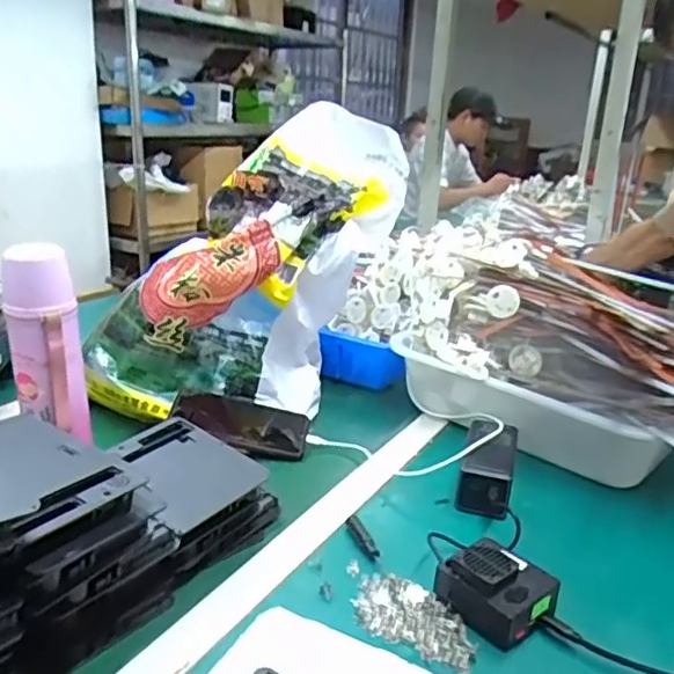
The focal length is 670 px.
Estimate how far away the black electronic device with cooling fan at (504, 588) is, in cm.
54.9
